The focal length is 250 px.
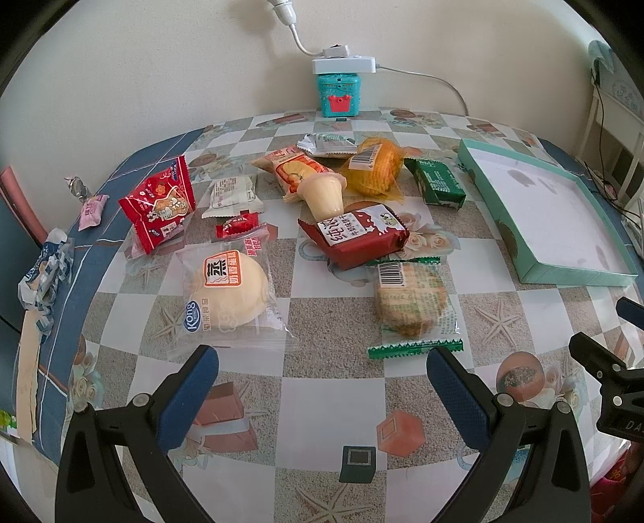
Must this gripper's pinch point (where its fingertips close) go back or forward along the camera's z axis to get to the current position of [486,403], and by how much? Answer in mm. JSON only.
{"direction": "back", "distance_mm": 71}

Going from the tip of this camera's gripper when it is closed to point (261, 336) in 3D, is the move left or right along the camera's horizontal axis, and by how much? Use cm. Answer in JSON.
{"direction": "left", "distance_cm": 4.1}

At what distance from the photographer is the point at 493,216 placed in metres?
0.218

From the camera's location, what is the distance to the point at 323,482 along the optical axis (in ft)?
0.355

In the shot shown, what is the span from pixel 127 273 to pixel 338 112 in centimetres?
43.9

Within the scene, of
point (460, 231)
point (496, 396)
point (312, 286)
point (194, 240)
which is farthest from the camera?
point (194, 240)

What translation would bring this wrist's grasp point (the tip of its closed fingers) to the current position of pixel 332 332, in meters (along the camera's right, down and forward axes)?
(0.008, 0.004, 0.038)

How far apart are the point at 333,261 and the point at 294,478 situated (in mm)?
154

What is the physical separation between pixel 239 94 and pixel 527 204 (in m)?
0.573

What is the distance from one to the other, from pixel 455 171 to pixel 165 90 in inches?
24.72

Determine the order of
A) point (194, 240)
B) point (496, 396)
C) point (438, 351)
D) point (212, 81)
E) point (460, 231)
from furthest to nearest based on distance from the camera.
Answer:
point (212, 81) > point (194, 240) > point (460, 231) > point (438, 351) > point (496, 396)

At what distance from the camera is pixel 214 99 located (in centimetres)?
41.3

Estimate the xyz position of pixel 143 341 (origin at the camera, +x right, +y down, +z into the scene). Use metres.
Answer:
(-0.156, 0.057, 0.171)

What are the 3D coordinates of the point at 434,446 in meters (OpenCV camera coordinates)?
(0.071, 0.106, 0.114)

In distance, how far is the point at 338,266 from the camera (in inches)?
7.91

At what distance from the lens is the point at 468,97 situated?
0.378m

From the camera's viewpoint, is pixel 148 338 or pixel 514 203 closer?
pixel 148 338

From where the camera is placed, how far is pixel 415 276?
6.55 inches

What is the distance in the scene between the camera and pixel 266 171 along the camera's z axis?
0.270m

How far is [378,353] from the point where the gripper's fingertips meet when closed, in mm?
39

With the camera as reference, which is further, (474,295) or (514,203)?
(514,203)

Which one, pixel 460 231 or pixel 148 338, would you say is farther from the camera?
pixel 460 231

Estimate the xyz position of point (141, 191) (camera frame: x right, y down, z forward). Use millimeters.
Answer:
(-170, -80, 179)

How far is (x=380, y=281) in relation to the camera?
0.546 feet

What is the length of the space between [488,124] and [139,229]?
2.173 feet

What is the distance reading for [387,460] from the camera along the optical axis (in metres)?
0.113

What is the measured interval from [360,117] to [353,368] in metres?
0.445
